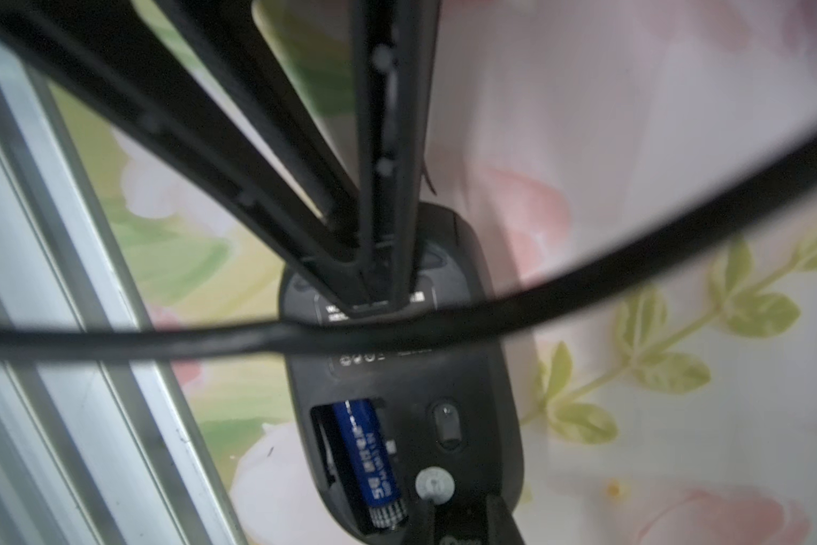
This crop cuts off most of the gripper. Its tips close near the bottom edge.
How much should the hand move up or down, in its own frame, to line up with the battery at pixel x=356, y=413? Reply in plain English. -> The up/down offset of the battery at pixel x=356, y=413 from the tool axis, in the gripper's own frame, is 2.4 centimetres up.
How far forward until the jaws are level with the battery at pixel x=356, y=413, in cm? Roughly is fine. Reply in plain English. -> Ignoring sideways offset, the battery at pixel x=356, y=413 is ahead of the fingertips along the gripper's axis by 1 centimetre.
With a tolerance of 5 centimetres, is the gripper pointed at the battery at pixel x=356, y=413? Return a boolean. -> True
